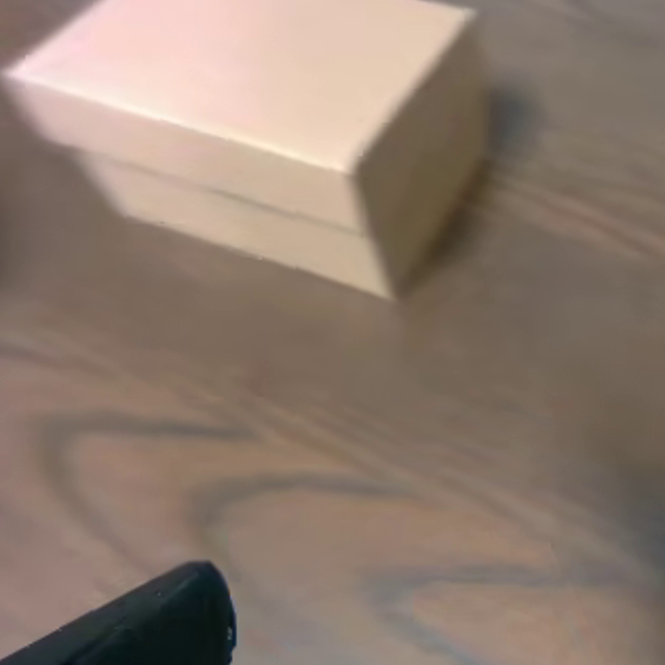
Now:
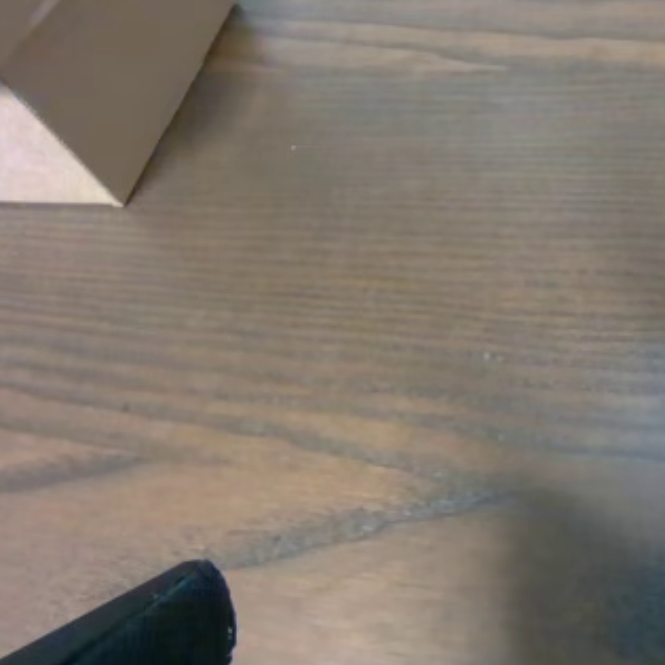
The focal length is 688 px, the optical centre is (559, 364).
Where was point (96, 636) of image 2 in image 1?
on the gripper
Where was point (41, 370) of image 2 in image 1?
[329, 410]
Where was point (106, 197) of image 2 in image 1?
[388, 295]
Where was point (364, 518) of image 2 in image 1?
[528, 571]
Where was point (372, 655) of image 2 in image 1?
[522, 659]
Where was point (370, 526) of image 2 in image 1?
[532, 578]
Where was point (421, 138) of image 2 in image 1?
[602, 308]
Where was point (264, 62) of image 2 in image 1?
[499, 212]
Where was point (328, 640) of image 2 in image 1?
[497, 642]
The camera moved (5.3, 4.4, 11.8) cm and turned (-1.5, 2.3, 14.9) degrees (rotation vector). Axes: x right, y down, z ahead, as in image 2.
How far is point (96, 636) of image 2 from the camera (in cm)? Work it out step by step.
Match in image 1: it moves with the camera, so can't triangulate
Depth by eye ≈ 6.8 cm
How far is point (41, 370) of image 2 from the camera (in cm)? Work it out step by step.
Match in image 1: (329, 410)
Lens distortion: too large to triangulate
Depth by eye ≈ 23.2 cm
